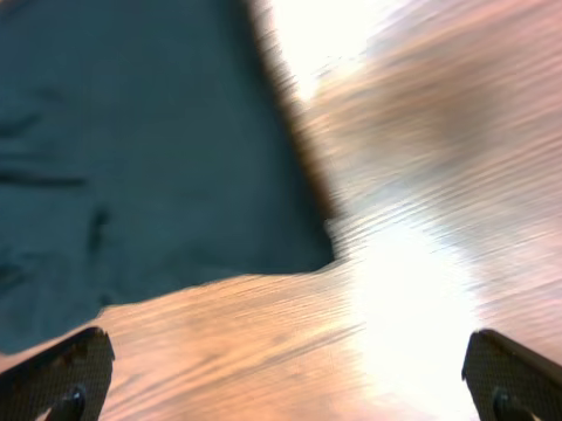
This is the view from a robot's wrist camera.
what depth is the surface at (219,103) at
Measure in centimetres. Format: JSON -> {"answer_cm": 23.8}
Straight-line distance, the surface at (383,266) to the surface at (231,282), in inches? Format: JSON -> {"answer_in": 4.6}
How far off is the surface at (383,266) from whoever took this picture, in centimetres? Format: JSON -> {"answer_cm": 25.8}
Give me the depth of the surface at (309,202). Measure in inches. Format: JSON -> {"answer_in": 9.9}
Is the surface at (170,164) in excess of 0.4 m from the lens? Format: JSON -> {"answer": false}
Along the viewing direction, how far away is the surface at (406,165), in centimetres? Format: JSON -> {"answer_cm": 22.5}
